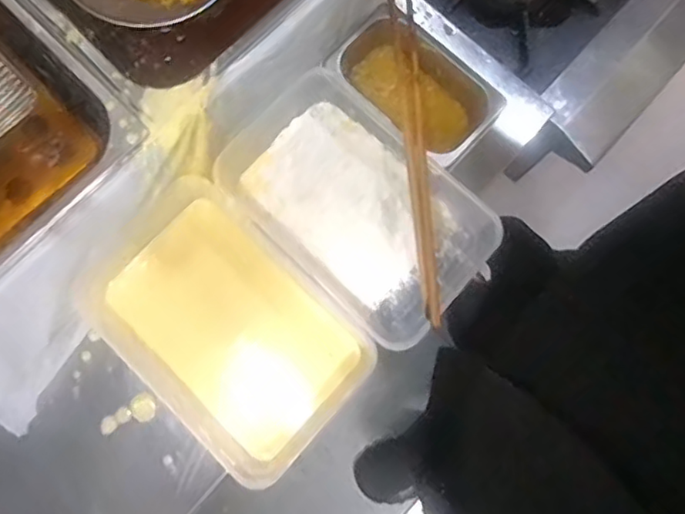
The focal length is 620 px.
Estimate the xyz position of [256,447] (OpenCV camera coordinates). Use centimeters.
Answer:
(-7.7, 16.6, 59.6)

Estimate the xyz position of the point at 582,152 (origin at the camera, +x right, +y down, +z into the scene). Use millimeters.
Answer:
(288, -127, 725)

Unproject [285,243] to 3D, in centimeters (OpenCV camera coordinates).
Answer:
(-5.7, -1.7, 63.2)

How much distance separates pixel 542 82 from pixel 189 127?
42.1 centimetres

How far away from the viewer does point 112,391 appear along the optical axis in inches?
25.55

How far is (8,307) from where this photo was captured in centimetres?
52.7

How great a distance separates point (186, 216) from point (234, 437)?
0.696ft

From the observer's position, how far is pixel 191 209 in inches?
24.59

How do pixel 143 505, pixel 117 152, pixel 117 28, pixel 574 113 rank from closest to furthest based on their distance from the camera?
pixel 117 152, pixel 117 28, pixel 143 505, pixel 574 113

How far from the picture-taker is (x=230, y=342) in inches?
24.70

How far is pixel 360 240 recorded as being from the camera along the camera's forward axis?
644 millimetres

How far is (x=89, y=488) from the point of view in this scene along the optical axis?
643 millimetres

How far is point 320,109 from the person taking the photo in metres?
0.655

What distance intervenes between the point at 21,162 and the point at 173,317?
0.222 meters

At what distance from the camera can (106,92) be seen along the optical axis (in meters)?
0.516

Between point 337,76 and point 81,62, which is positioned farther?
point 337,76

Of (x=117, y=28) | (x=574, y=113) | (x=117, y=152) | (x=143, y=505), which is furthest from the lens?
(x=574, y=113)

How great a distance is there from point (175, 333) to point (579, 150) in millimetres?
499

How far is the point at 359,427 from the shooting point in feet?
4.749

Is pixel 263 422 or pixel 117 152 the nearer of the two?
pixel 117 152

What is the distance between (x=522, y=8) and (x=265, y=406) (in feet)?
1.760

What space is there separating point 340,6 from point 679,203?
363 mm

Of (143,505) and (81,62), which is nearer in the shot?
(81,62)
